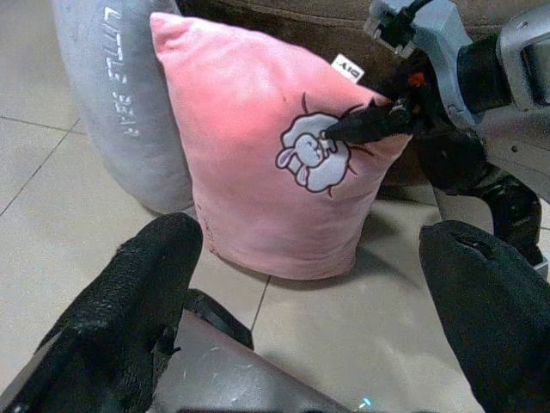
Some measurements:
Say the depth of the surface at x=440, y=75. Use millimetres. 244 millimetres
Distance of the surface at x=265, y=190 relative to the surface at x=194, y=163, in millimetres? 100 millimetres
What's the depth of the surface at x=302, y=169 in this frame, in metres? 0.372 metres
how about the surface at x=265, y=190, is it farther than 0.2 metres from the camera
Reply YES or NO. YES
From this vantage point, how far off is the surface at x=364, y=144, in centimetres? 35.0 centimetres
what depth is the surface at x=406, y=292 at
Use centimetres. 57.3 centimetres
